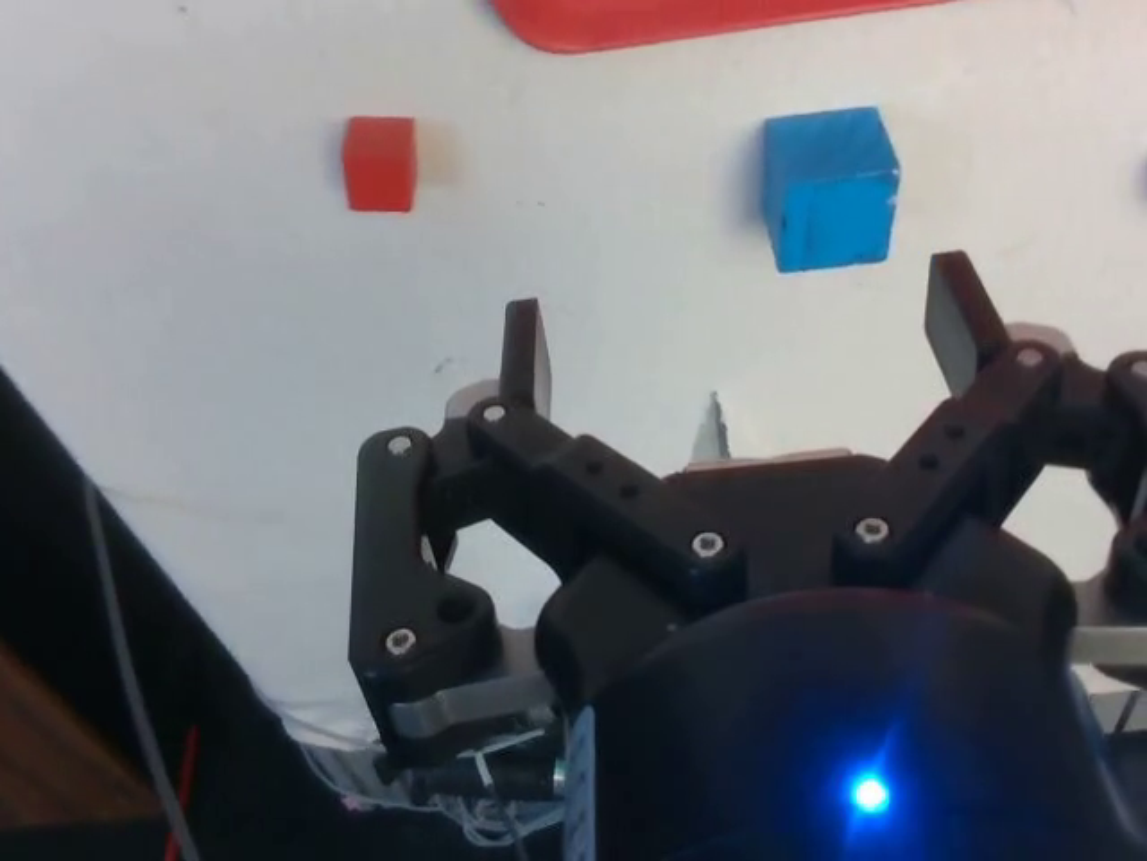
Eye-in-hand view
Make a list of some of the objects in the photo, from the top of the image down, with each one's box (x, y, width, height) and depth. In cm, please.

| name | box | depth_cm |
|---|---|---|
| blue cube | [763, 108, 137, 165] | 45.3 |
| red cube | [342, 117, 76, 95] | 46.2 |

